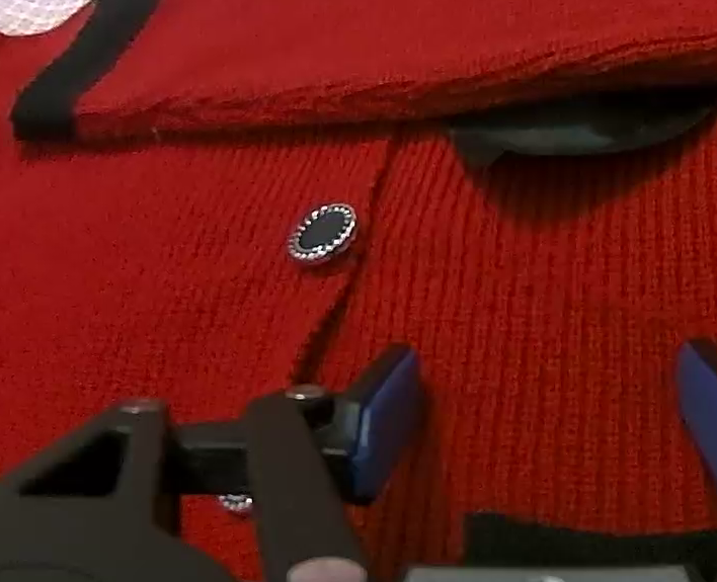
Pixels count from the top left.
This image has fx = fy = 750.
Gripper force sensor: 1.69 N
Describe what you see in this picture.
A red ribbed knit garment with black trim and dark, silver-rimmed buttons fills the view, with the gripper's dark jaws and blue pads in front of it.

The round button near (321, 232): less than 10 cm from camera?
No

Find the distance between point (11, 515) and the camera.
Roughly 7.0 cm

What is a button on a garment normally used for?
Fastening the garment closed.

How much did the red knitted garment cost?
I can't tell the garment's price from a photo.

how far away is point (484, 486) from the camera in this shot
Roughly 15.4 cm

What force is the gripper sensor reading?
The gripper force sensor reads 1.69 N.

